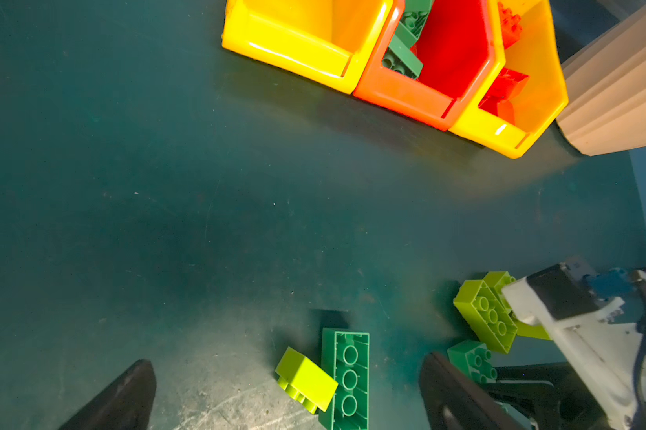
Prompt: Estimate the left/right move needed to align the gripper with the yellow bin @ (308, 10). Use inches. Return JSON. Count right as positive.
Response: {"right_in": 0.9}

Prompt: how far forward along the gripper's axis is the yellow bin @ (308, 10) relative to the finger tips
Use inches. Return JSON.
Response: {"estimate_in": 10.5}

